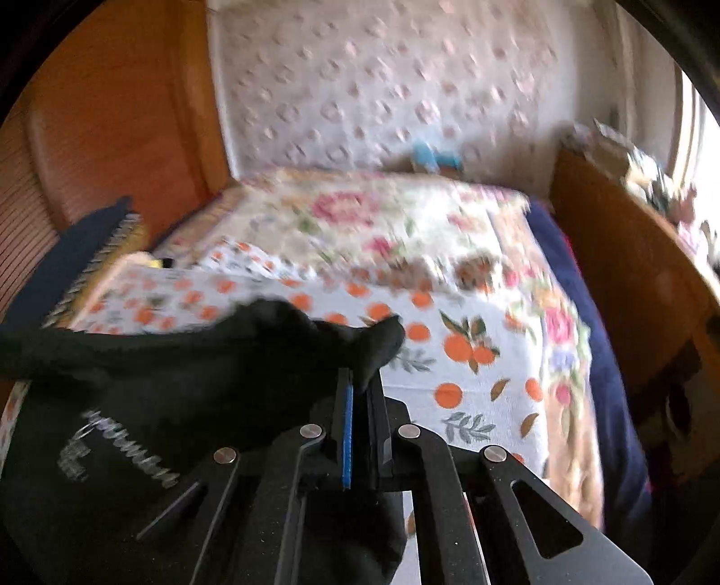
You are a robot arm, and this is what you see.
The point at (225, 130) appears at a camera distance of 62.0 inches.
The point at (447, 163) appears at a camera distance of 57.2 inches.
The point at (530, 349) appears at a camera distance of 7.5 inches.
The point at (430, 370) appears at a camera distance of 7.2 inches.
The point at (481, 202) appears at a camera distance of 36.1 inches.
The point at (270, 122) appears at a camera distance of 60.7 inches.
